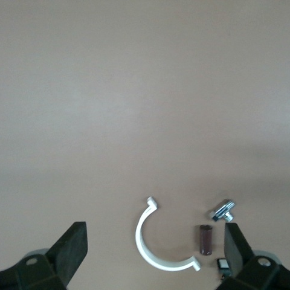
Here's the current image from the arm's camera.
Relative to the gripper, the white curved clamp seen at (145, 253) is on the left.
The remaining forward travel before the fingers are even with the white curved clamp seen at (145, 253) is 13.9 in.
